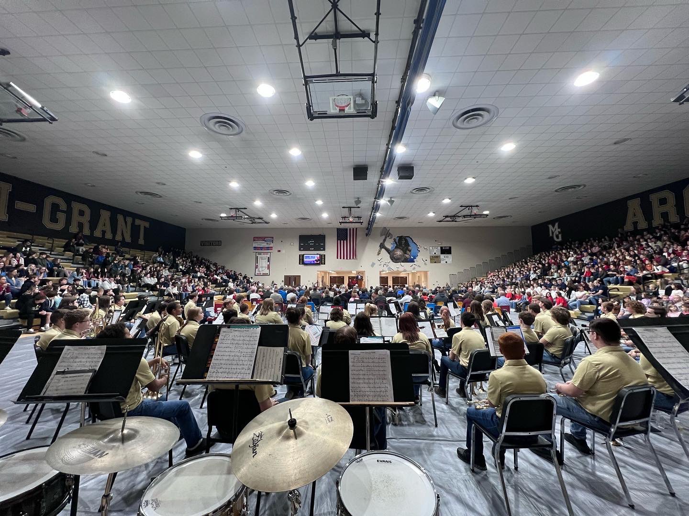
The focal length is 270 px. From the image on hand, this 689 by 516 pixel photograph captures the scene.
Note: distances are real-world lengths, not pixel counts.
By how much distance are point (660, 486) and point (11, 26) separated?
8.85 m

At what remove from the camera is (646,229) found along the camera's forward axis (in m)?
11.6

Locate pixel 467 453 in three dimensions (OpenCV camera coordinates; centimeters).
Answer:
(114, 181, 249)

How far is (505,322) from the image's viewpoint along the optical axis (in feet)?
17.6

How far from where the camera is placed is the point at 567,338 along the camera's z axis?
3.87 metres

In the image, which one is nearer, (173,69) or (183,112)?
(173,69)

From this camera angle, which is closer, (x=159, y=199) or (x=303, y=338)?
(x=303, y=338)

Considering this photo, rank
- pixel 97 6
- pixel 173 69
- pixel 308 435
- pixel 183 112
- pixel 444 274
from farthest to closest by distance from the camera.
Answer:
pixel 444 274 > pixel 183 112 > pixel 173 69 > pixel 97 6 > pixel 308 435

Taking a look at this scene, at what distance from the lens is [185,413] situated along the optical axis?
2400 mm

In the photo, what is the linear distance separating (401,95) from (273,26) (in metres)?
2.35

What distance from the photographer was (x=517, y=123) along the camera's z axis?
19.8 feet

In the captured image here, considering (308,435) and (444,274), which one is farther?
(444,274)

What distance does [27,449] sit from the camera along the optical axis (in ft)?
5.13

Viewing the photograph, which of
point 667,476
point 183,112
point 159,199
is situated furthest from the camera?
point 159,199

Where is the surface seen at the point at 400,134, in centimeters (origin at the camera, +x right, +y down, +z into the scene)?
(124, -273, 595)

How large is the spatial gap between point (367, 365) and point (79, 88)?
702 centimetres

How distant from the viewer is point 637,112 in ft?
18.6

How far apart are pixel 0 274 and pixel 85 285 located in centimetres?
210

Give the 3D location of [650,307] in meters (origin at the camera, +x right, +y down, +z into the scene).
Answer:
(4.54, 0.74, 3.99)

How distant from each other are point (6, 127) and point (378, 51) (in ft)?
28.2

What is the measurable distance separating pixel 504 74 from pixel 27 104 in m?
8.38

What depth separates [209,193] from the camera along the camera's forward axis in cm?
1098

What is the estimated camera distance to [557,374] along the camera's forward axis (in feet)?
14.9
